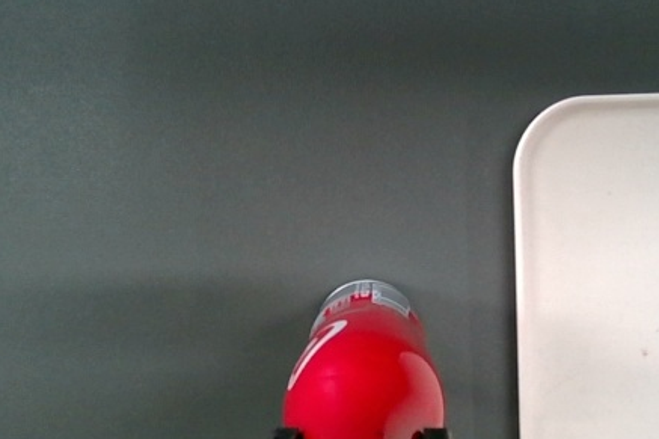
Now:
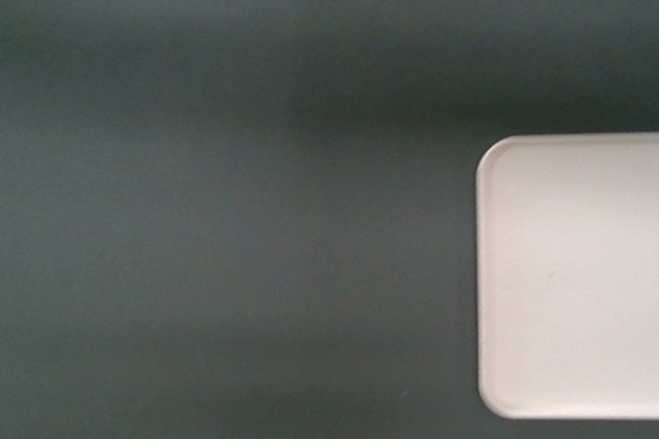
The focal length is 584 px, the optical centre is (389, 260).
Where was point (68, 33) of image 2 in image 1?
out of view
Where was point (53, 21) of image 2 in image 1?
out of view
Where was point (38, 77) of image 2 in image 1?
out of view
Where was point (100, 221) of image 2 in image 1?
out of view
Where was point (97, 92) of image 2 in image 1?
out of view
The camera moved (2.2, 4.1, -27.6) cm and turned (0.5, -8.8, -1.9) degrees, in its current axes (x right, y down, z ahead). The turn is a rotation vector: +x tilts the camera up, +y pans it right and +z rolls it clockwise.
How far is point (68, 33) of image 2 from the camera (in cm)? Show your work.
In image 1: out of view, so can't triangulate
Estimated depth: about 57.9 cm
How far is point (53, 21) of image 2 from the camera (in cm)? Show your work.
In image 1: out of view, so can't triangulate
Estimated depth: about 57.9 cm
